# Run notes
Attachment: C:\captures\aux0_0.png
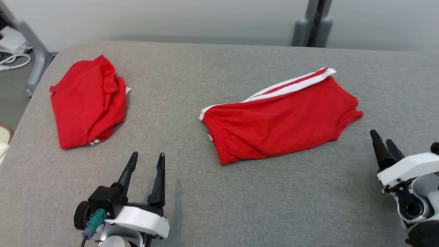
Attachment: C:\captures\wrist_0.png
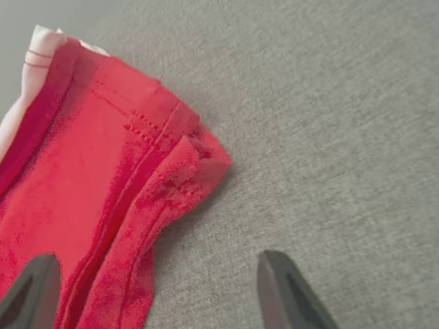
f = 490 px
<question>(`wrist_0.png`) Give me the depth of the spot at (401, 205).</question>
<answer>116 millimeters</answer>
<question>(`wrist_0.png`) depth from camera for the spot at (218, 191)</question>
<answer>150 millimeters</answer>
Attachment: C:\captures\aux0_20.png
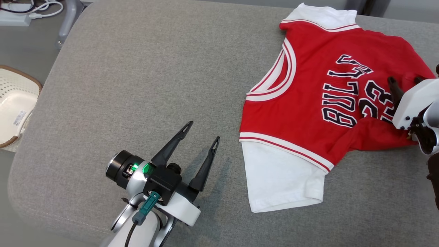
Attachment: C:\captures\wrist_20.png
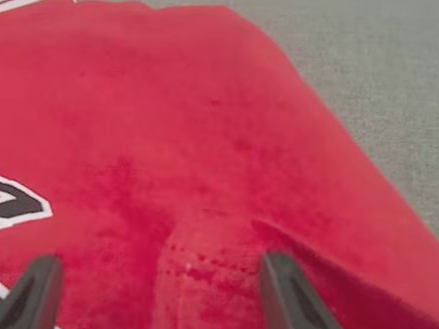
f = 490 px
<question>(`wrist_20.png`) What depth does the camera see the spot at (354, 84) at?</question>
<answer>199 millimeters</answer>
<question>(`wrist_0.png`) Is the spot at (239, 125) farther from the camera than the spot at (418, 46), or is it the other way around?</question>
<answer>the spot at (239, 125)</answer>
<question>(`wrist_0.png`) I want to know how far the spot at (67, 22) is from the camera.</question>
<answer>571 millimeters</answer>
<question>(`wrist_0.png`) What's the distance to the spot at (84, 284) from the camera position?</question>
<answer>147 millimeters</answer>
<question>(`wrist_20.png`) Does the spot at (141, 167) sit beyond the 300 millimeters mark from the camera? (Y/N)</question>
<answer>N</answer>
